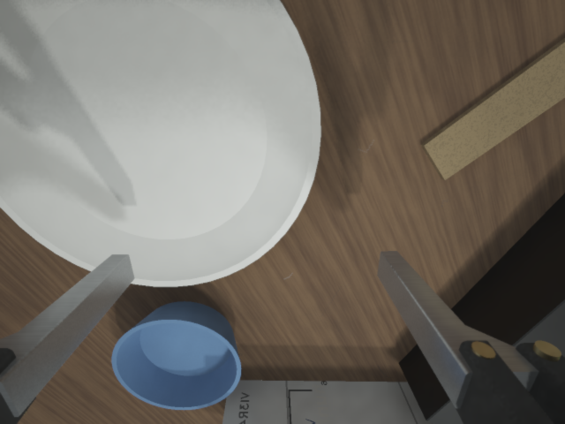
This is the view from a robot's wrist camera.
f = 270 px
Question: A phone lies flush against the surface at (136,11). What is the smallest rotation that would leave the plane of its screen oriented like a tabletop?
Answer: 0 degrees.

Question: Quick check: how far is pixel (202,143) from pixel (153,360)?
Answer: 6 inches.

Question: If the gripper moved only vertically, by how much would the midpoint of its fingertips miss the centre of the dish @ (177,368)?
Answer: 3 inches.

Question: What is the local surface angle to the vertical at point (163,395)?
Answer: 17 degrees.

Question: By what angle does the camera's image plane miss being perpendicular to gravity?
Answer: 22 degrees.

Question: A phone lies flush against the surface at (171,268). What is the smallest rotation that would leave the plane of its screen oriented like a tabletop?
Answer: 26 degrees.

